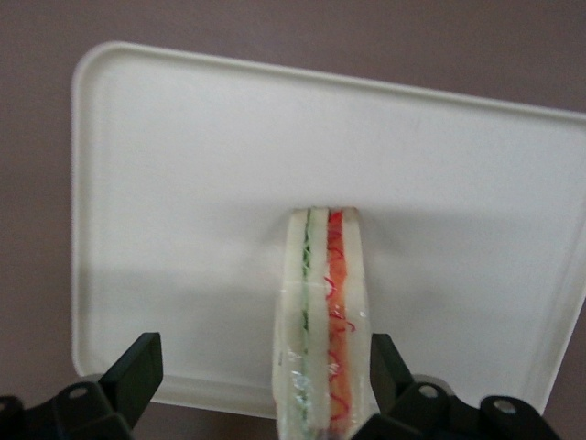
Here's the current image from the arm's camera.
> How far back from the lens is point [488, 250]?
About 25.9 centimeters.
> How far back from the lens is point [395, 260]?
About 26.3 centimeters.
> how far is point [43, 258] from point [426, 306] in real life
About 29.7 centimeters.
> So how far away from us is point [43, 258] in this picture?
About 27.3 centimeters.
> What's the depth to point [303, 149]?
About 24.7 centimeters.
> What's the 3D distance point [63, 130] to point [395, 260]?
About 25.6 centimeters.
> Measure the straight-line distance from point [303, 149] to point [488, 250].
About 15.4 centimeters.
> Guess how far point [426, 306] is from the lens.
About 27.1 centimeters.
